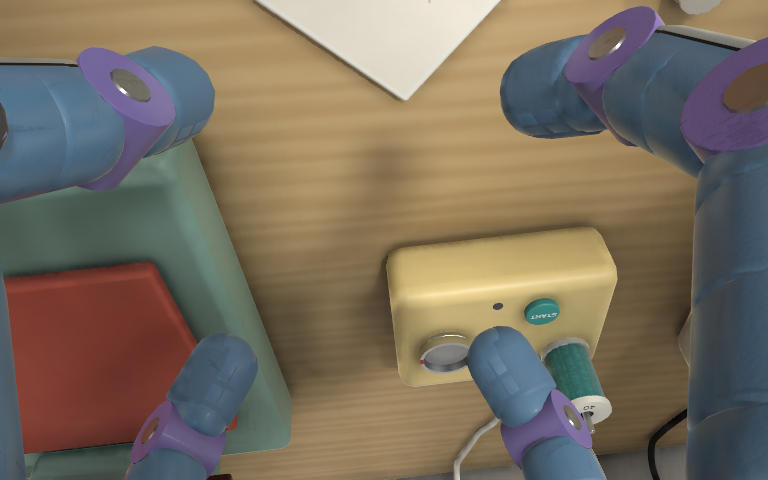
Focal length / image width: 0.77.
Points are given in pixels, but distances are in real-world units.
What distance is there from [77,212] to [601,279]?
0.27 m

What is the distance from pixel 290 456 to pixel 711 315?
53.6 centimetres

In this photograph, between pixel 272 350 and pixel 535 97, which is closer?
pixel 535 97

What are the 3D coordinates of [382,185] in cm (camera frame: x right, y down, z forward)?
(-0.1, -3.0, 32.6)

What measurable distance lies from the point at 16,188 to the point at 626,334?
441 millimetres

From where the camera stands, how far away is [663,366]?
49.2 centimetres

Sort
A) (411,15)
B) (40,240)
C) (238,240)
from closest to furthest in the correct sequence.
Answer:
(411,15) → (40,240) → (238,240)

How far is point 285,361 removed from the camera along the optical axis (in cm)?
44.0

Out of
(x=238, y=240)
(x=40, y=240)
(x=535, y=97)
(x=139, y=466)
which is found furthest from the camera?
(x=238, y=240)

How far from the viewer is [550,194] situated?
1.120 feet

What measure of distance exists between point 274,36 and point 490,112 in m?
0.11

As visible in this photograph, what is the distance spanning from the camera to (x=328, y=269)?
371mm

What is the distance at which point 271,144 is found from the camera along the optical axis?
0.30 meters

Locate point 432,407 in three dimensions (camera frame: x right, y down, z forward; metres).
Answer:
(0.041, 0.142, 0.508)

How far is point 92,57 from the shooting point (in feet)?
0.36

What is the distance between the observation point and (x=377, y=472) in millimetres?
594

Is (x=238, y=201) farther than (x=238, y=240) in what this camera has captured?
No

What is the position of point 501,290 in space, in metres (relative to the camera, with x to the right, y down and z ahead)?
(0.065, 0.028, 0.332)

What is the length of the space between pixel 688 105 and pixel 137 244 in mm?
250

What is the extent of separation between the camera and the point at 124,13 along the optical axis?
0.811 feet

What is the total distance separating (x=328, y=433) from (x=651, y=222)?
12.65 inches

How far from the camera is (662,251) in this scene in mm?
386

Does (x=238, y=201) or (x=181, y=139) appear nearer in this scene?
(x=181, y=139)
